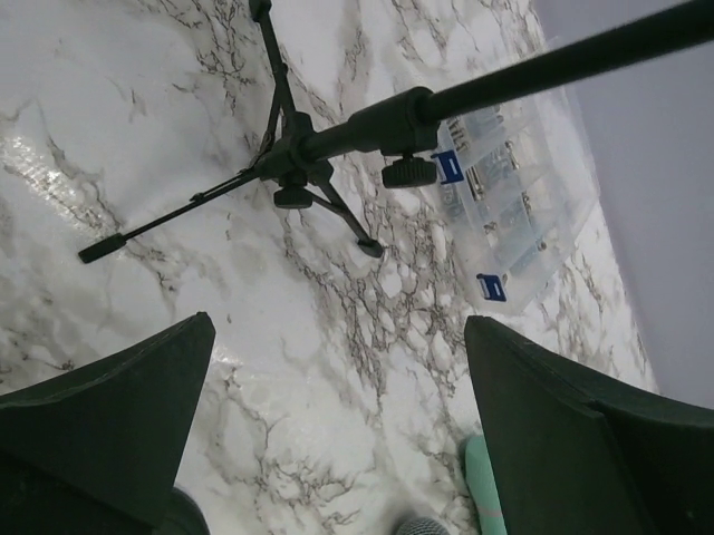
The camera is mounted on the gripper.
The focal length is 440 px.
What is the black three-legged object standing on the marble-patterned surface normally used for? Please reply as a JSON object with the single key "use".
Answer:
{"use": "holding equipment steady in a raised position"}
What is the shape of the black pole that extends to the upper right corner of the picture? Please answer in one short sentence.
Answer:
The pole is long, straight and cylindrical.
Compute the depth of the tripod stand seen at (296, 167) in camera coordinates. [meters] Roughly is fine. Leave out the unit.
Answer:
0.23
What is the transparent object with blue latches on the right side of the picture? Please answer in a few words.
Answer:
A clear plastic compartment box
